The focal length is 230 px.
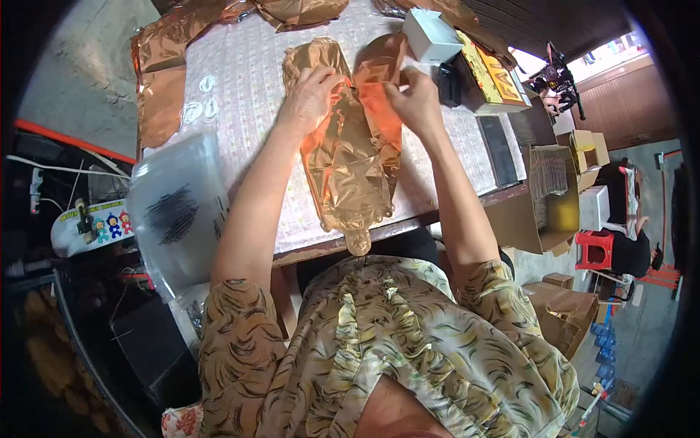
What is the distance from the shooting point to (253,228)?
25.8 cm

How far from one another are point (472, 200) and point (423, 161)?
140 mm

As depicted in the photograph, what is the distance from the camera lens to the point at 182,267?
32.4 centimetres

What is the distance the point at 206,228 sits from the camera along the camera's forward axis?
1.086ft

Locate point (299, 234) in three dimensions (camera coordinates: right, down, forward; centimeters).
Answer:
(-7.5, 2.6, 36.8)

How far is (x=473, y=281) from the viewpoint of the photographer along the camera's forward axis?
28.8 centimetres

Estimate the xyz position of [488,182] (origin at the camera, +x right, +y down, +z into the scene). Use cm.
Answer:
(30.5, -7.5, 40.5)

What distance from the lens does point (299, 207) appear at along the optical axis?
1.219 ft

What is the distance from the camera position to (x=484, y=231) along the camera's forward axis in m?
0.28

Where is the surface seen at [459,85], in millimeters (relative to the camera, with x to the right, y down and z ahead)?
(256, -298, 392)

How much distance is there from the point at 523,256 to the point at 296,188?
5.407 ft

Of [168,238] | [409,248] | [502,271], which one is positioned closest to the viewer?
[502,271]

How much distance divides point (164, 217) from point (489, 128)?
27.12 inches

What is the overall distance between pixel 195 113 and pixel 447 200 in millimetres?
492

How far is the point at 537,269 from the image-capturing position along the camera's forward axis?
123.2 centimetres

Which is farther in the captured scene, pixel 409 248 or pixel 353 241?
pixel 409 248

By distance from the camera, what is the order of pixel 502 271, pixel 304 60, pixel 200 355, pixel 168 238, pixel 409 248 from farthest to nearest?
pixel 409 248 → pixel 304 60 → pixel 168 238 → pixel 502 271 → pixel 200 355

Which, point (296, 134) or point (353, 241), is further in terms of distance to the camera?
point (353, 241)

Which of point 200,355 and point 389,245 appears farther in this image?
point 389,245

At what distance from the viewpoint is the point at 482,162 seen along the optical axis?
405 millimetres

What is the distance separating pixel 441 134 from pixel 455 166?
0.158ft

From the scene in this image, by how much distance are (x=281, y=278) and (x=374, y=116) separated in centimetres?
84.2

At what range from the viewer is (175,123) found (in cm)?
33.4
